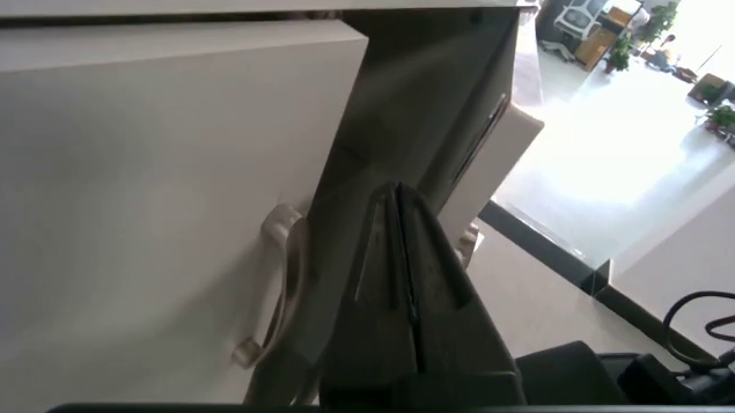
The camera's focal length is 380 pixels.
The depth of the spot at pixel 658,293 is 130.3 cm.
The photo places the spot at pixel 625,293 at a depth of 136.0 cm.
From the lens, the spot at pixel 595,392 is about 28.1 cm away.
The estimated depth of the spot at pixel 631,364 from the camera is 33.3 cm.
